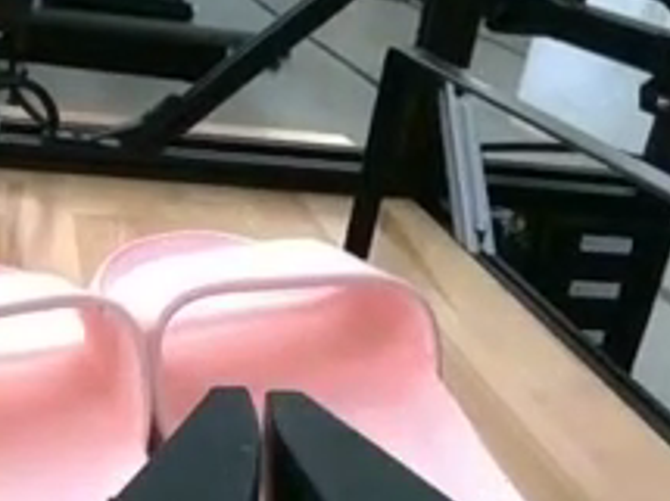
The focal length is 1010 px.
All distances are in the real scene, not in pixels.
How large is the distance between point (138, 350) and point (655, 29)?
2.624 ft

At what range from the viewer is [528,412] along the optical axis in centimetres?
51.8

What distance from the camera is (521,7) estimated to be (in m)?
1.095

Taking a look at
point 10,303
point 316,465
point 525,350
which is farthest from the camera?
point 525,350

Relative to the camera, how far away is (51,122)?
2.517ft

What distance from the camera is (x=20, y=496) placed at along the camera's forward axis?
298 millimetres

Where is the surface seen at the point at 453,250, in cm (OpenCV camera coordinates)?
(7.8, 0.0, 71.8)

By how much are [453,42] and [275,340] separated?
53.2 cm

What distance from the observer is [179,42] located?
1109 millimetres

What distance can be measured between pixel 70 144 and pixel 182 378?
48.0 cm

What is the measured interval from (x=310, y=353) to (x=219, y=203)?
0.446 meters

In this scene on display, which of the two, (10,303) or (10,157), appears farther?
(10,157)

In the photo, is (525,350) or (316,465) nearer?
(316,465)

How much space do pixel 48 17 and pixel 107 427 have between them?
2.707 ft

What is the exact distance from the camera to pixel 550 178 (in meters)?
0.919

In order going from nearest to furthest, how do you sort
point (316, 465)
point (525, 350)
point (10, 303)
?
point (316, 465) → point (10, 303) → point (525, 350)

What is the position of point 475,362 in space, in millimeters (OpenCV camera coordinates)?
(72, 60, 558)

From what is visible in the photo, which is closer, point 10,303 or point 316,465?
point 316,465

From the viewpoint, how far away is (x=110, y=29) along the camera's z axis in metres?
1.076

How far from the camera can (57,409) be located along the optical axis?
33.6cm

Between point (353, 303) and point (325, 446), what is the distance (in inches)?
9.96

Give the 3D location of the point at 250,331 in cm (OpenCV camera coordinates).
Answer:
(-2.9, 2.7, 33.8)

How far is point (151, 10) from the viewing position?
3.677 ft
